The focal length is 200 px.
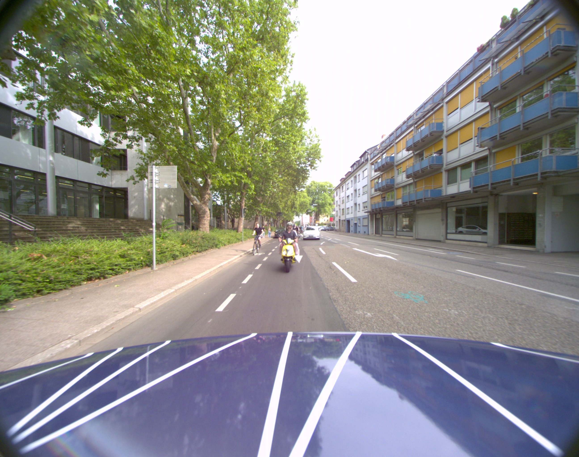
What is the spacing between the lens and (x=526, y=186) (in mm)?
10723

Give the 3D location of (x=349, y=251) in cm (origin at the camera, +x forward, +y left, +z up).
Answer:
(1260, -361, -131)

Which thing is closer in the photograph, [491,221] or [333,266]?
[333,266]

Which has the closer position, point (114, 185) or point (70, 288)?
point (70, 288)

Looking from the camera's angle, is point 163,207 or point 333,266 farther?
point 163,207

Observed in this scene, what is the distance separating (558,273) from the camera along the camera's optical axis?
7.07 m

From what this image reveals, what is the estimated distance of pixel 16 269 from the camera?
3.84 meters

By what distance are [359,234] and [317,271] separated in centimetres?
3189

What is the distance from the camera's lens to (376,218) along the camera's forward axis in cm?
3073

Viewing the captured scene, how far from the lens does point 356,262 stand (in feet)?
29.0

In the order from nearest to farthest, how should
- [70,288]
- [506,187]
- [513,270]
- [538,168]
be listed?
1. [70,288]
2. [513,270]
3. [538,168]
4. [506,187]

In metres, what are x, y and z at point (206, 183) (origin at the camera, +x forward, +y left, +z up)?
(12.86, 5.29, 2.96)

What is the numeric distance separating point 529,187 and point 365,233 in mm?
24924

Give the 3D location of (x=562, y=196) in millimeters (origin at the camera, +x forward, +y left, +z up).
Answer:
(9887, -13221, 1654)

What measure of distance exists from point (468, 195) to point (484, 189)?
1.96 m

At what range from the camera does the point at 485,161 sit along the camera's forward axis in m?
13.5

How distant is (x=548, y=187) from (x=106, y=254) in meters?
18.6

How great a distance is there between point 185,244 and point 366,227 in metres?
30.9

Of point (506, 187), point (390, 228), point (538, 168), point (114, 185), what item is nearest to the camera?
point (538, 168)

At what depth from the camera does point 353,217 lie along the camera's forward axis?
139ft

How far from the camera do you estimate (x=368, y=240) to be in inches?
923

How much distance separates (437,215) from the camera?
705 inches

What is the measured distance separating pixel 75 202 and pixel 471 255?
28711 mm
